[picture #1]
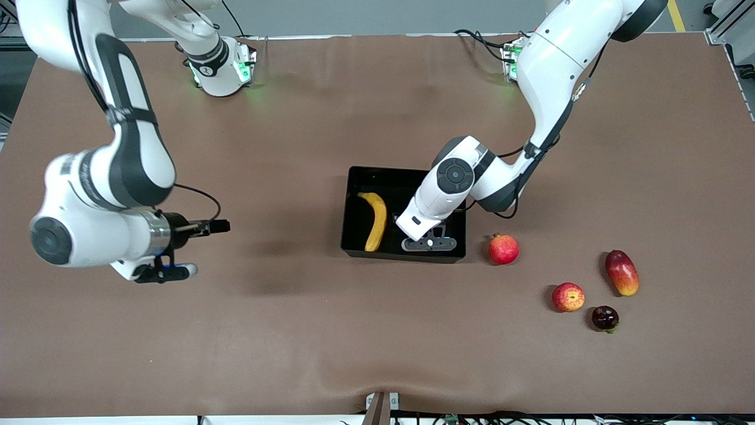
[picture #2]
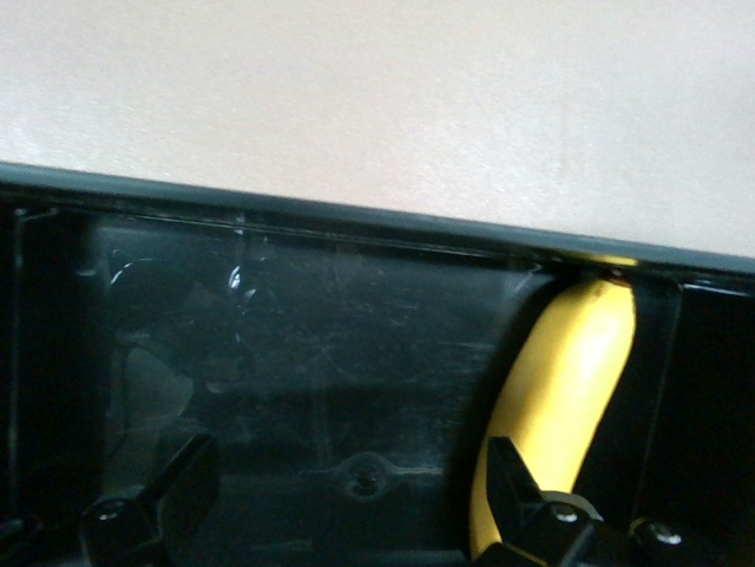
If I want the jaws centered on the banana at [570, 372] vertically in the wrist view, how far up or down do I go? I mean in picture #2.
Up 2.6 centimeters.

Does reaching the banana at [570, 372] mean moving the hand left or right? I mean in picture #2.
Right.

